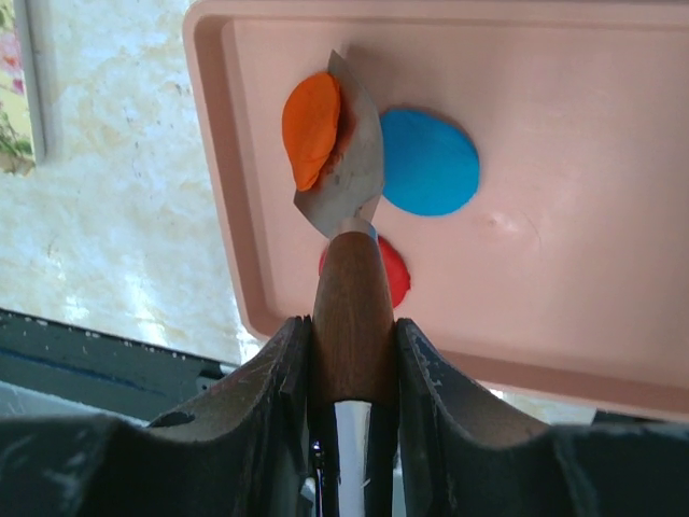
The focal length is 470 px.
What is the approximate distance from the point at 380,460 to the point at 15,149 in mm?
406

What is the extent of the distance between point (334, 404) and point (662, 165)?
8.52 inches

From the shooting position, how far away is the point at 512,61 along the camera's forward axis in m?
0.226

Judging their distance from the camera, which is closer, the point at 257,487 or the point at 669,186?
the point at 257,487

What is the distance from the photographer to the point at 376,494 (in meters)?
0.100

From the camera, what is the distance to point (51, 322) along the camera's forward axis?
0.496 meters

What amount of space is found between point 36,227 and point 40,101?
128 millimetres

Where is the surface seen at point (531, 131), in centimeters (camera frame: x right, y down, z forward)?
(9.8, -6.6, 23.9)

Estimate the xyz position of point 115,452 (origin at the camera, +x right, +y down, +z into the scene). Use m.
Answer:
(-0.016, 0.014, 0.034)

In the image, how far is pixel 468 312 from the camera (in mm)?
308

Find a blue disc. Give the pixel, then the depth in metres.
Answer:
(430, 162), 0.256 metres

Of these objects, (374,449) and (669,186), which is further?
(669,186)

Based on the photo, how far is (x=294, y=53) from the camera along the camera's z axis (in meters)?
0.258

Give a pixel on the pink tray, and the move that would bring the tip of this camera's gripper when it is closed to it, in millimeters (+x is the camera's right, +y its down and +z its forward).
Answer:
[610, 270], offset (152, -14, 113)

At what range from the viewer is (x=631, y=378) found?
0.964 ft

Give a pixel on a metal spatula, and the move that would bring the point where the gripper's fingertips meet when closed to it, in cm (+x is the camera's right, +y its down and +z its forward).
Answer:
(356,162), offset (0.3, -6.6, 6.8)

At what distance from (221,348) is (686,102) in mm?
386

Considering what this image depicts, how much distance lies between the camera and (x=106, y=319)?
18.29 inches

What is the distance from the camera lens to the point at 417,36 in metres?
0.233

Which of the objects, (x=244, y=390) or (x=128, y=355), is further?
(x=128, y=355)
